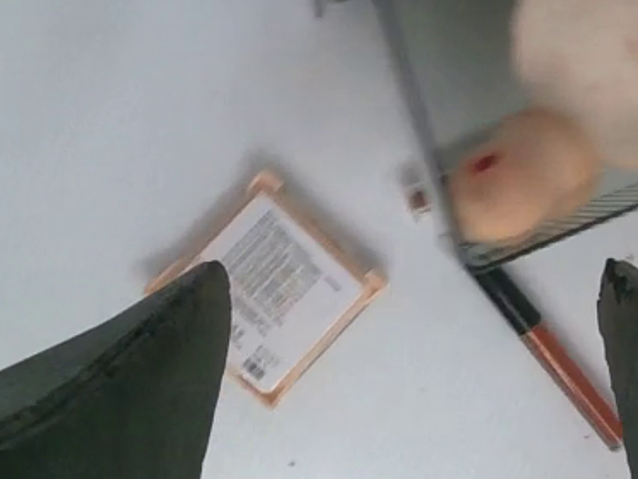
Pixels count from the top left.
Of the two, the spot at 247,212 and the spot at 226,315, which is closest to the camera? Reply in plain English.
In the comparison between the spot at 247,212 and the spot at 226,315, the closer to the camera is the spot at 226,315.
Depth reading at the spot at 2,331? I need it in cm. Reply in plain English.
The spot at 2,331 lies at roughly 31.6 centimeters from the camera.
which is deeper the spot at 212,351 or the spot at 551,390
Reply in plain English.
When the spot at 212,351 and the spot at 551,390 are compared by camera distance, the farther is the spot at 551,390.
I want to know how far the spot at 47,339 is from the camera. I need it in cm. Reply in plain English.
From where the picture was taken, the spot at 47,339 is about 31.6 centimeters away.
